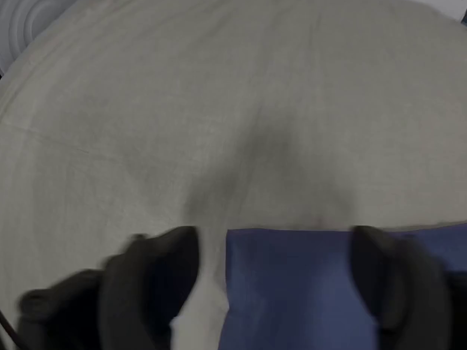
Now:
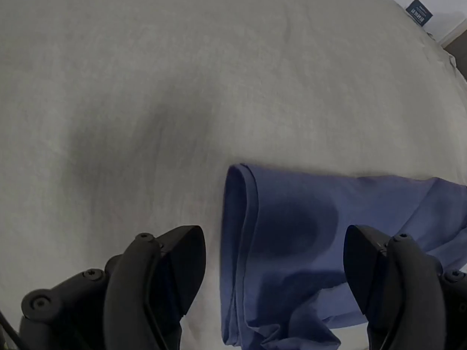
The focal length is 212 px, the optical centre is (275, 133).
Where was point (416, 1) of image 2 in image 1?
out of view
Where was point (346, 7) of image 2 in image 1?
[399, 96]
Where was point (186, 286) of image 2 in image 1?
on the gripper
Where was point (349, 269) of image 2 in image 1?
on the gripper
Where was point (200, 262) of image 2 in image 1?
on the gripper
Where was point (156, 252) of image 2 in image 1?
on the gripper
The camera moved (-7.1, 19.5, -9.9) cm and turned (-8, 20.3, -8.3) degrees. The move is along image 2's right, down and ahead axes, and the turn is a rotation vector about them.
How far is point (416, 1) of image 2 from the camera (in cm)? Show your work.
Match in image 1: out of view, so can't triangulate
Depth ≈ 86.7 cm
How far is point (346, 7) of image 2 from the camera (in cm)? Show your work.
Match in image 1: (399, 96)
Lens distortion: too large to triangulate
Depth ≈ 37.9 cm
